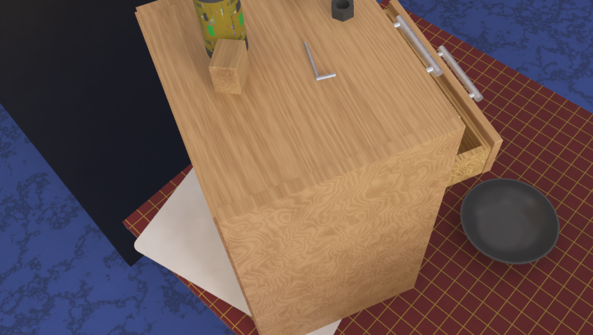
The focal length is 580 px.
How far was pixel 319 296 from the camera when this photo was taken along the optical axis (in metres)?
0.836

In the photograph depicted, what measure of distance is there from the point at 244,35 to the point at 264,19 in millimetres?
60

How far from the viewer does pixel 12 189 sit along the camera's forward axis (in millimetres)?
2023

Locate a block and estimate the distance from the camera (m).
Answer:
(229, 66), 0.600 m

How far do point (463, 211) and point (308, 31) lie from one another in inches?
20.03

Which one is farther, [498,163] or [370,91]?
[498,163]

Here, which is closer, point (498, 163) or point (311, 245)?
point (311, 245)

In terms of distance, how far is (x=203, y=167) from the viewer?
0.586m

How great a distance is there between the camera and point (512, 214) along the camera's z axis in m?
1.051

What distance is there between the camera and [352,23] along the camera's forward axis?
2.236ft

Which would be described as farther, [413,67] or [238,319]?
[238,319]

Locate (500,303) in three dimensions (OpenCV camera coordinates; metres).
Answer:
(0.342, 0.228, 0.971)

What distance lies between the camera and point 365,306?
96.9 cm

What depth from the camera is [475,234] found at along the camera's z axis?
102.8 centimetres

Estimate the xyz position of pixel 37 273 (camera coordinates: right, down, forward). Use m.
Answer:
(-0.827, 0.340, 1.847)

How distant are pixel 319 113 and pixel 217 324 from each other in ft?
4.124

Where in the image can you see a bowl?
(509,221)

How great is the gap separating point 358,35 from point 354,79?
0.218 feet

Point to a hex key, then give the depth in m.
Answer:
(314, 65), 0.644 m

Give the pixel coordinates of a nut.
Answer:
(341, 12)

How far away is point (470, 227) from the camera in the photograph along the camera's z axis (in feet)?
3.383
